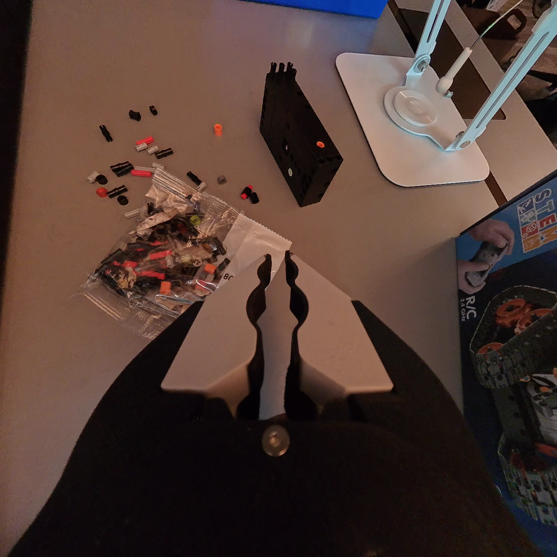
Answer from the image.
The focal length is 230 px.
Prompt: The printed toy box @ (518,331) — depth?
Response: 0.172 m.

Prompt: The printed toy box @ (518,331) from the opened parts bag @ (168,256), distance?
Response: 0.268 m.

Prompt: What is the depth value of the opened parts bag @ (168,256)?
Response: 0.182 m.

Prompt: Is the point at (268,358) further back in the scene than the point at (65,7)?
Response: No.

Prompt: Is it the point at (429,206) or the point at (351,278) that's closer to the camera?
Response: The point at (351,278).

Prompt: How far away from the viewer does the point at (548,300) sit?
Response: 0.159 m.

